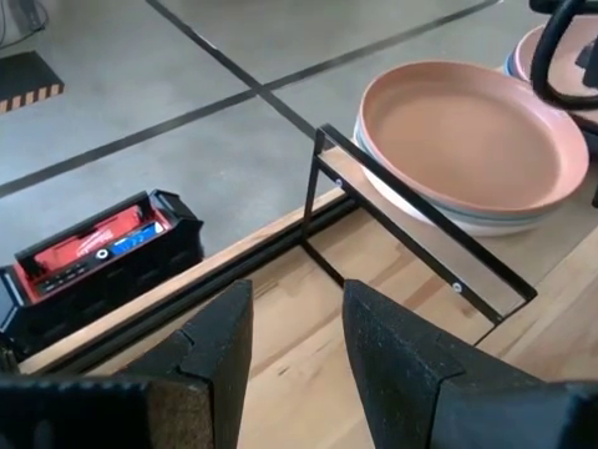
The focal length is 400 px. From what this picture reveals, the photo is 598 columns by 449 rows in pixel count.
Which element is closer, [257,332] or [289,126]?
[257,332]

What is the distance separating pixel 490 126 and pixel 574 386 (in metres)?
0.390

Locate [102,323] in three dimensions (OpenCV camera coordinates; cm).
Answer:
(-19.7, 9.9, 38.7)

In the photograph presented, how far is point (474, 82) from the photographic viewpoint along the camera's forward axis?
1.316ft

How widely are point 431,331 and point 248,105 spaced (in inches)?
87.41

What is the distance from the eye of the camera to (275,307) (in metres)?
0.435

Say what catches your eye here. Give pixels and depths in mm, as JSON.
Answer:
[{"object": "red-and-black battery box", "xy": [96, 255], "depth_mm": 969}]

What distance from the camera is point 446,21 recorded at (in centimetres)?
315.2

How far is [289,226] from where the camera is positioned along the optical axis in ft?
1.599

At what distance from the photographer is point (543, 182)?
0.350m

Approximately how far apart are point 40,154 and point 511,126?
1.967 meters

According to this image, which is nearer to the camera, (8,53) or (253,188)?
(253,188)

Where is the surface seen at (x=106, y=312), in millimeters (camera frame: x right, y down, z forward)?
(-520, 237, 1044)

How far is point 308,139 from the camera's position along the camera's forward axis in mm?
2034

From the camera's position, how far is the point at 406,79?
385 millimetres

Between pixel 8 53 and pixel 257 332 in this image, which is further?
pixel 8 53

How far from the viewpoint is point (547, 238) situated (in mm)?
341

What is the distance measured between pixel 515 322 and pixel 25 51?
2863 mm
